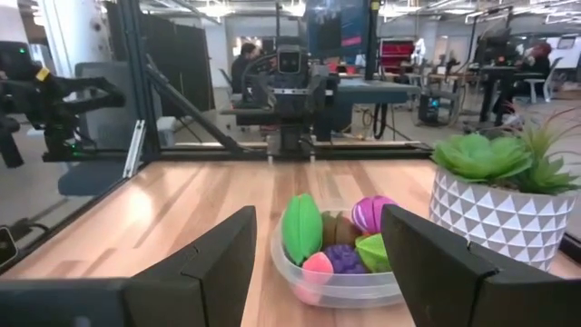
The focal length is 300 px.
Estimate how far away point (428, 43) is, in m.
5.004
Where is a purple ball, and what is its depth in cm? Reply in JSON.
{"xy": [366, 213], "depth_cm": 34.1}
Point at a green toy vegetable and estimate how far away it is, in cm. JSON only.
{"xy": [301, 218], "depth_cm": 34.4}
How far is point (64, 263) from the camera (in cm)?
37.7
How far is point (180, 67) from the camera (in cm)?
465.6
